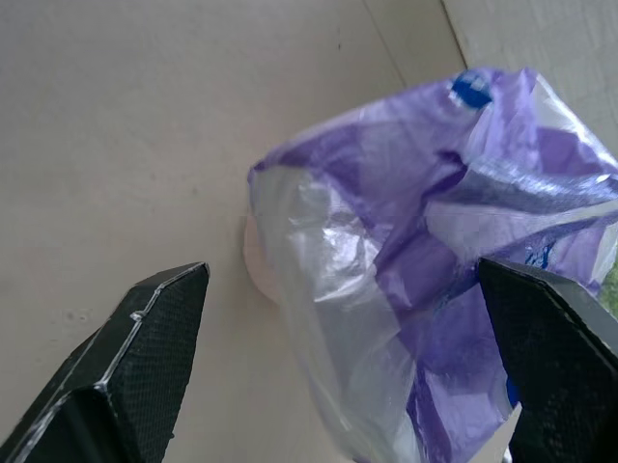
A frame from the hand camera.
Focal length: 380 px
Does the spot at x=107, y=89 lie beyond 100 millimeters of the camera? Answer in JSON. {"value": true}
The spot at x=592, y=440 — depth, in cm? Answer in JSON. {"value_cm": 6.2}
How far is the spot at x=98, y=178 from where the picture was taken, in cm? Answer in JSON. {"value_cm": 16.9}
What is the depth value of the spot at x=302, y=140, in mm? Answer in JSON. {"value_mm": 106}
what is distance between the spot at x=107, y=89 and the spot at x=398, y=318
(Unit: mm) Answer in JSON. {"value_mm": 165}
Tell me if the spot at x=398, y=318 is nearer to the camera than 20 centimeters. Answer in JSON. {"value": true}
